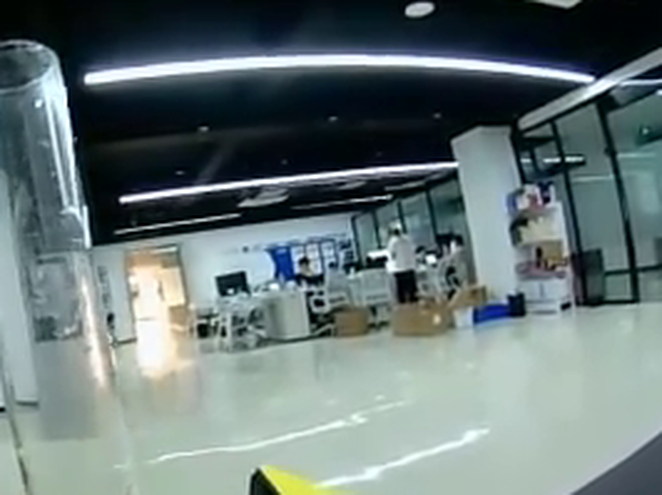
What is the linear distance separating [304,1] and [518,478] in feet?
10.49

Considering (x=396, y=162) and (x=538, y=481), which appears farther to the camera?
(x=396, y=162)

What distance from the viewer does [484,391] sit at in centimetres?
358.1

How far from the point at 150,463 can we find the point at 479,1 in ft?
13.63

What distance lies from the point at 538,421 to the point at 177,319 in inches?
166.35

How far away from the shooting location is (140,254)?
564.6 cm

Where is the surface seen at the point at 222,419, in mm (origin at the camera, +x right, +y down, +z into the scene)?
(-717, 1204, 3511)

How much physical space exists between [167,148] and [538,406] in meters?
4.14

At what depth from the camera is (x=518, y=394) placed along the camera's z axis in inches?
133.86

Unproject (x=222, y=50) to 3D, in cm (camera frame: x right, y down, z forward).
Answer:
(-71.2, -146.5, 368.7)

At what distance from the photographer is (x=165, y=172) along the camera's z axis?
17.778 feet

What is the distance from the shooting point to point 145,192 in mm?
5364

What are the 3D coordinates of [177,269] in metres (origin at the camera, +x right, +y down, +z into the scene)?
(-1.751, 0.256, 5.844)

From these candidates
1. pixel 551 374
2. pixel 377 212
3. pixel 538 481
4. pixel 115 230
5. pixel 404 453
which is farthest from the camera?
pixel 377 212

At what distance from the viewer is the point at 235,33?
3634 millimetres

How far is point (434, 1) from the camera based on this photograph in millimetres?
3829

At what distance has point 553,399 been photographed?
315.7 centimetres

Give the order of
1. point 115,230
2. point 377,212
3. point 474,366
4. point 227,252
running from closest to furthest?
point 474,366 < point 115,230 < point 227,252 < point 377,212

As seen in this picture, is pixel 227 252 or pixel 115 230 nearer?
pixel 115 230

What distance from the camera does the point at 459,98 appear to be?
5.86 m

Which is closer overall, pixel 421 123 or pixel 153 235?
pixel 153 235

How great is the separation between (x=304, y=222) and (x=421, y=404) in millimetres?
3518

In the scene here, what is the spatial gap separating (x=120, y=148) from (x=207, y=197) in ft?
4.11
